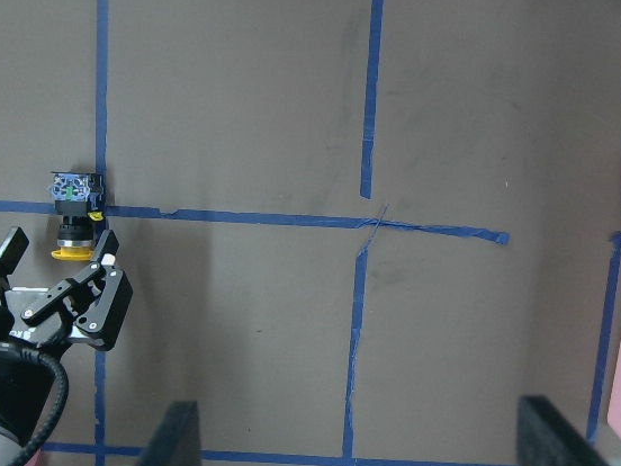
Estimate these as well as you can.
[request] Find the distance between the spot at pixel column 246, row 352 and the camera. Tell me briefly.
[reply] About 49.9 centimetres.
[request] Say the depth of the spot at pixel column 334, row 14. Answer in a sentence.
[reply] I'd say 45.2 centimetres.
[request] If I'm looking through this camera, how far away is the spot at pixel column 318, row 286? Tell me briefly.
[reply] 48.9 centimetres from the camera.
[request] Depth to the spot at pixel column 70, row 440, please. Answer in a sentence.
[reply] It's roughly 51.5 centimetres from the lens.
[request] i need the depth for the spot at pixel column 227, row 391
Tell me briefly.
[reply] Around 50.5 centimetres.
